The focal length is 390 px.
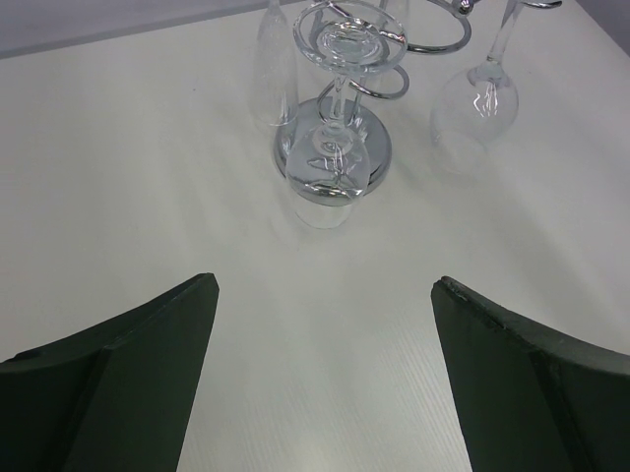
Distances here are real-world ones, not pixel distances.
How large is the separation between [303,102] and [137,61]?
23.4cm

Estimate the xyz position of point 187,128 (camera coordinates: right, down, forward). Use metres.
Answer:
(-0.166, -0.136, 0.481)

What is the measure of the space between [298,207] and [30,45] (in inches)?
17.08

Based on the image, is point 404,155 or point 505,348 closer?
point 505,348

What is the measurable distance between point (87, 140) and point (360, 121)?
0.338 metres

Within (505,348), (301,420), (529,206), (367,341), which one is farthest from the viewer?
(529,206)

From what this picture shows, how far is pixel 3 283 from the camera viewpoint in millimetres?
382

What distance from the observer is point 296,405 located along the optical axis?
36.5 cm

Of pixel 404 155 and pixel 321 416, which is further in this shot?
pixel 404 155

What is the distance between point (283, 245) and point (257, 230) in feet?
0.114

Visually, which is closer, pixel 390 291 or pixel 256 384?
pixel 256 384

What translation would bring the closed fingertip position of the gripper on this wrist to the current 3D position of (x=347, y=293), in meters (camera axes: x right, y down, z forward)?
(0.029, 0.042, 0.265)

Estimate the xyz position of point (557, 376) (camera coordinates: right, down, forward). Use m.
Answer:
(0.043, 0.025, 0.069)

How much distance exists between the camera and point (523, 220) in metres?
0.475

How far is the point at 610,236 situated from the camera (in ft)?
1.570

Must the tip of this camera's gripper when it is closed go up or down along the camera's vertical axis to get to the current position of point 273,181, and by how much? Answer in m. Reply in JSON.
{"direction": "up", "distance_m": 0.085}

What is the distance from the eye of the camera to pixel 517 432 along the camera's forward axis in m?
0.084

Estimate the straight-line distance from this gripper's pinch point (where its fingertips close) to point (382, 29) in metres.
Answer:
0.179

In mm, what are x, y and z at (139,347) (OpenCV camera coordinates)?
(-42, 26, 89)

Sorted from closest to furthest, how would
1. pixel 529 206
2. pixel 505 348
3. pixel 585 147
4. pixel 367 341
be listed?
pixel 505 348
pixel 367 341
pixel 529 206
pixel 585 147

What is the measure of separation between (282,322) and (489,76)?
1.476 feet

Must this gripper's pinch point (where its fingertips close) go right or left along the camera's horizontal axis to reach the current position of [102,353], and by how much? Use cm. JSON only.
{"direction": "left", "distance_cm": 4.4}

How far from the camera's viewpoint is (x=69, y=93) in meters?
0.485

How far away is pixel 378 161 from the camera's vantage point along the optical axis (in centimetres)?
48.4

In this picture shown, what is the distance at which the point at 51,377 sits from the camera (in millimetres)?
61

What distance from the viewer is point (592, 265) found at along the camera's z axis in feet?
1.507

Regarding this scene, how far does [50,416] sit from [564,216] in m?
0.553
